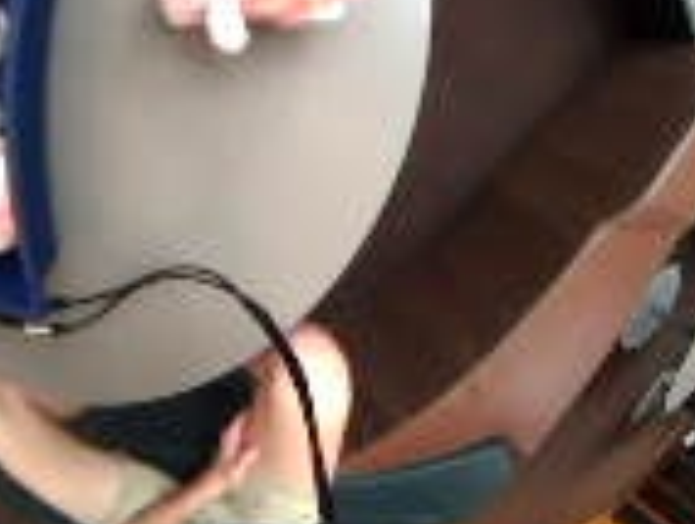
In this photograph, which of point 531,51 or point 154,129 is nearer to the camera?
point 154,129

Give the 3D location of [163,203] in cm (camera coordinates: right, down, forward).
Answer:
(-19.8, -5.0, 39.4)

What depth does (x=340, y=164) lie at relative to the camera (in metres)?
0.413

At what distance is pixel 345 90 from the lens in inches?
14.54

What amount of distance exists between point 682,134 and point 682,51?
1.221 feet

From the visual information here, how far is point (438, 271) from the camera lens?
945mm

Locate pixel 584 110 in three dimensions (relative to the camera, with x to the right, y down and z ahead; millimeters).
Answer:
(661, -403, 831)

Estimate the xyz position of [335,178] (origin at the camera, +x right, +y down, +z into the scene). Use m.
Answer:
(-0.016, -0.092, 0.422)

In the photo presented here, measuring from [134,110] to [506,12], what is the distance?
917mm

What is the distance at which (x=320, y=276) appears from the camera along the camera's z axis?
0.488 meters

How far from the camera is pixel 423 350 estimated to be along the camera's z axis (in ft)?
2.779

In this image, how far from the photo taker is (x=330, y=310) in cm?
110.8

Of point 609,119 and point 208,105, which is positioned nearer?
point 208,105

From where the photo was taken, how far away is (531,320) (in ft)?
2.376

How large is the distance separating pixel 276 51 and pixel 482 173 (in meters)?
0.811

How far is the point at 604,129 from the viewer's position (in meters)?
0.751

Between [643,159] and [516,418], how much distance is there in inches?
29.66

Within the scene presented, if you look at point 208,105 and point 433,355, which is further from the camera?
point 433,355

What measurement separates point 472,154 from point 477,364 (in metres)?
0.567

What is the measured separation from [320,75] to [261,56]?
6.4 centimetres

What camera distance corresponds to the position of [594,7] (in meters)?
0.786
